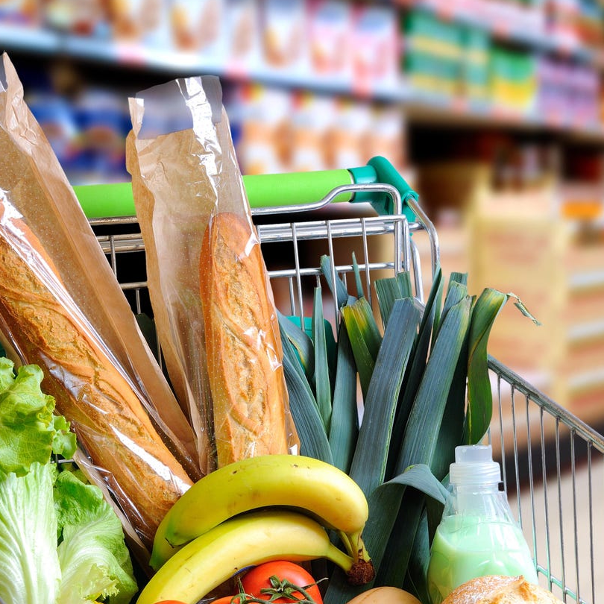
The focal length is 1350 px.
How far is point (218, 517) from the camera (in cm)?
118.3
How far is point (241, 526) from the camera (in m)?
1.183
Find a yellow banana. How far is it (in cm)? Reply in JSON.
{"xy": [238, 553], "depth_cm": 116.8}
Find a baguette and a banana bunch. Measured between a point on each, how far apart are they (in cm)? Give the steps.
Baguette: pixel (63, 356), depth ~ 123.5 cm
Banana bunch: pixel (256, 525), depth ~ 118.6 cm
Gap across the image ~ 23.1 cm
Depth gap = 123.5 - 118.6 = 4.9 cm
Distance = sqrt(gap across the image**2 + depth gap**2) = sqrt(23.1**2 + 4.9**2) = 23.6 cm
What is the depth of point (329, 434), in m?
1.346
